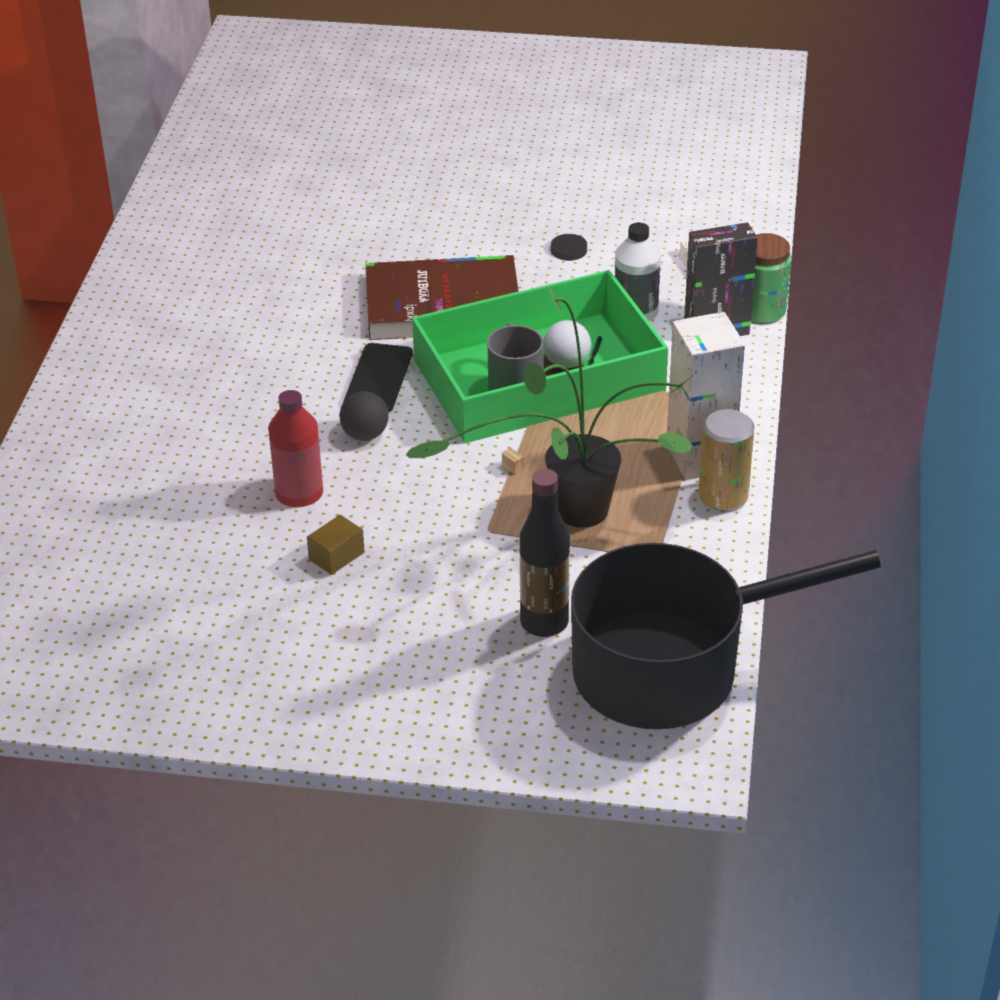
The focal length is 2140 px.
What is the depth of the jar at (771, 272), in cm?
306.4
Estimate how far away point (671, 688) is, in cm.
244.6
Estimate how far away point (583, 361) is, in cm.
298.3
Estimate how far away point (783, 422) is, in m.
4.281
